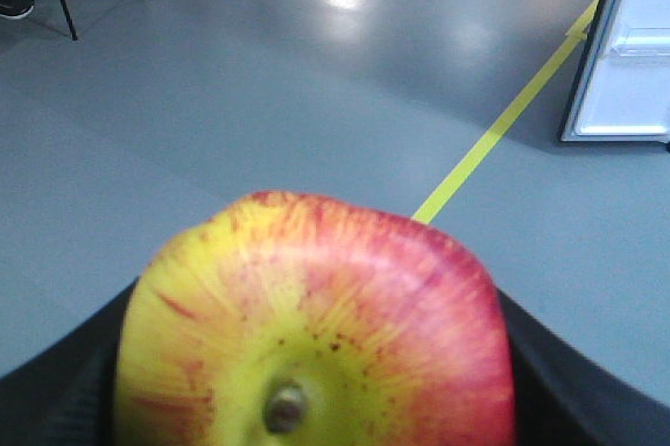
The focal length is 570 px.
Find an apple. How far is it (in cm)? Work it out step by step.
Position in the image: (310, 333)
Edges: (122, 332), (506, 332)
Size in the image = 506 - 122 = 384 px
Actual size: about 5.8 cm
Depth = focal length * actual size / size in the image = 570 * 5.8 / 384 = 8.6 cm
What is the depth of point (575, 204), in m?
1.74
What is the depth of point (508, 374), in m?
0.09
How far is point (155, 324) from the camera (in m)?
0.09
